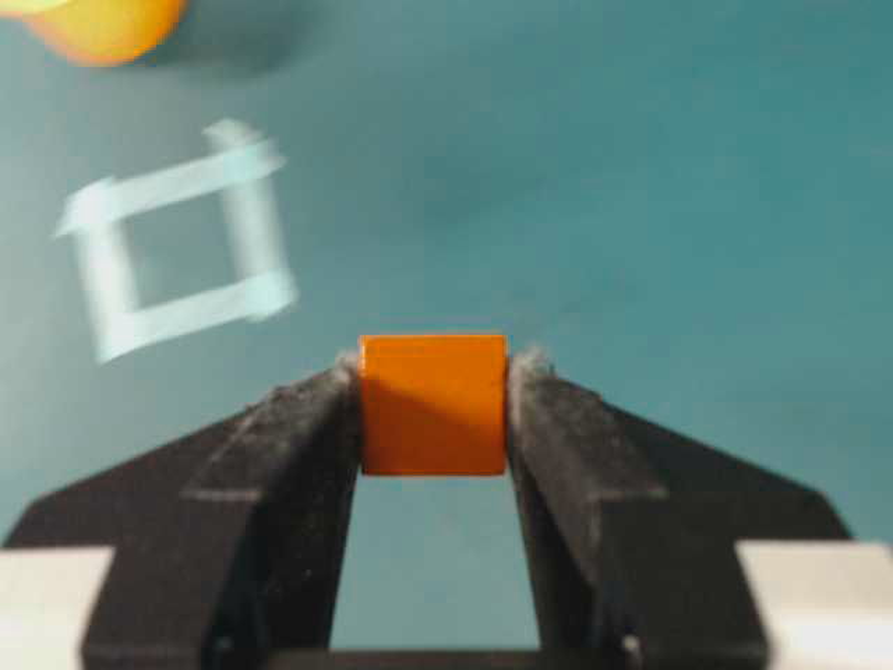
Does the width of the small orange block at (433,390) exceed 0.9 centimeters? yes
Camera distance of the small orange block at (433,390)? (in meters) The depth is 0.140 meters.
